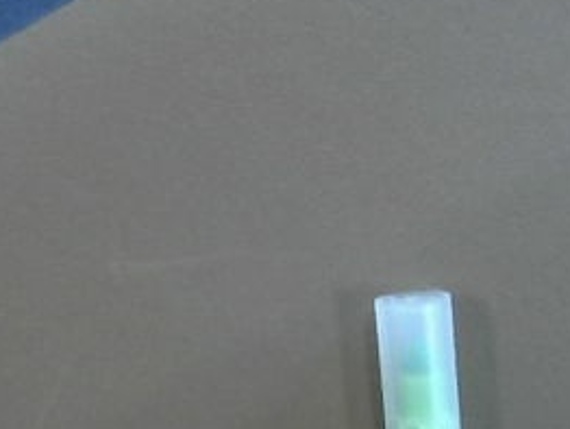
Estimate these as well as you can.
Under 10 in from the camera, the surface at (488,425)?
yep
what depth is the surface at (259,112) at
20.9 cm
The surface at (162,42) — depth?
20.7 cm
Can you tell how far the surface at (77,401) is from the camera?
20.7 cm
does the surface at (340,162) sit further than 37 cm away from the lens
nope
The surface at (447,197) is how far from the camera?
21.4 cm
